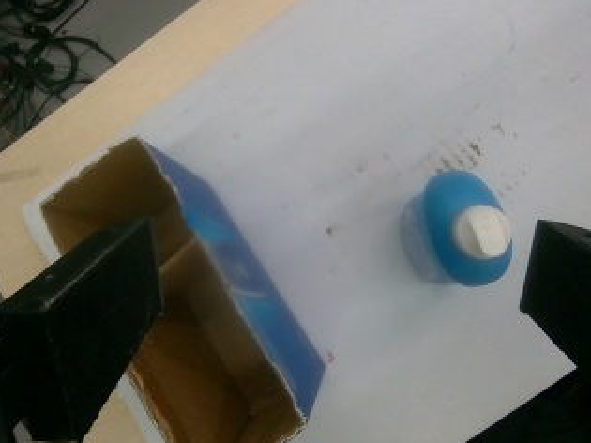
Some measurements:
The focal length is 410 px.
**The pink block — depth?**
Not found

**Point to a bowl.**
No bowl in view

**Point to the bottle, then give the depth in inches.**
(462, 229), 9.8 inches

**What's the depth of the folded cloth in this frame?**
Not visible

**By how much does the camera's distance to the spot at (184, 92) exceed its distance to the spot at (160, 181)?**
~3.5 inches

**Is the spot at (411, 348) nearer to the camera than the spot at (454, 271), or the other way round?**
The spot at (454, 271)

